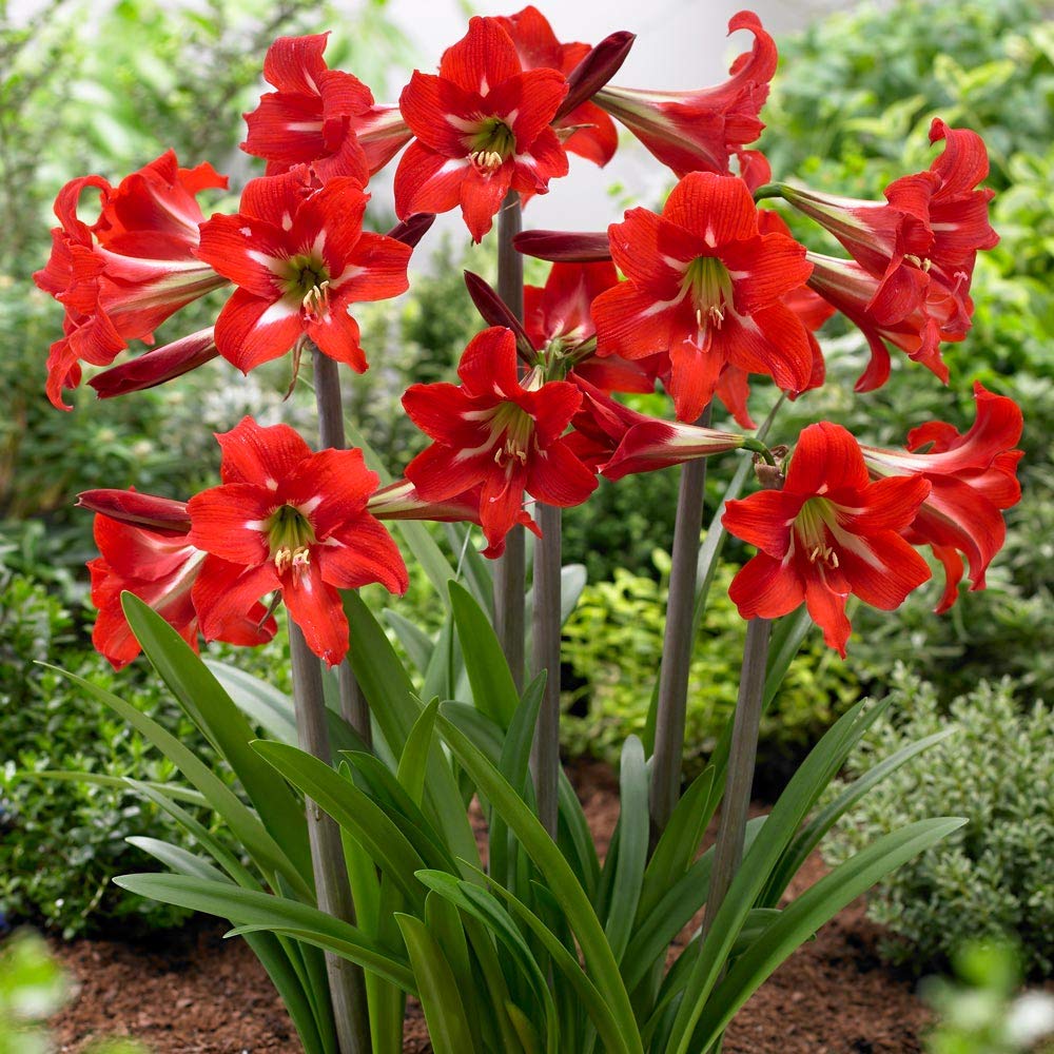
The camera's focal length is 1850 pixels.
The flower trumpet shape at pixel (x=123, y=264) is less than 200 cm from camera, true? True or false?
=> True
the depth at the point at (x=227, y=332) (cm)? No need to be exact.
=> 96
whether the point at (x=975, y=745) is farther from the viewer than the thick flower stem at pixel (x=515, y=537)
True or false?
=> True
